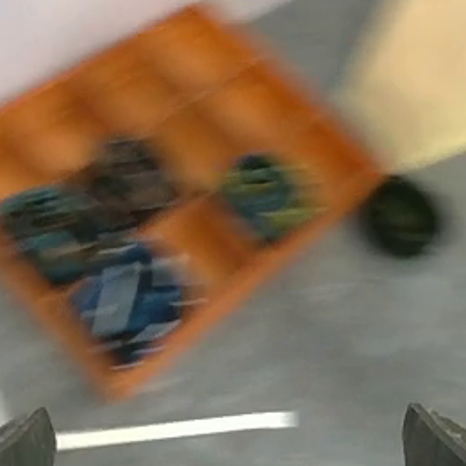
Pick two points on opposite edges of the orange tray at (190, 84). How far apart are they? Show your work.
Physical span ≈ 26.8 cm
Opposite edges: (63, 74), (247, 293)
Apparent span = √((247 − 63)² + (293 − 74)²) = 286 px
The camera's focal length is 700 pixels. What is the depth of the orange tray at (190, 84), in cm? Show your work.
Depth = focal length × physical span / apparent span = 700 × 26.8 / 286 = 65.6 cm
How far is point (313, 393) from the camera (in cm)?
63.1
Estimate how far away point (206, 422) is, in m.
0.596
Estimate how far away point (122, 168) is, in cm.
59.6
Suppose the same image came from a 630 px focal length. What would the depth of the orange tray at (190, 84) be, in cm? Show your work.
Depth = focal length × physical span / apparent span = 630 × 26.8 / 286 = 59.0 cm
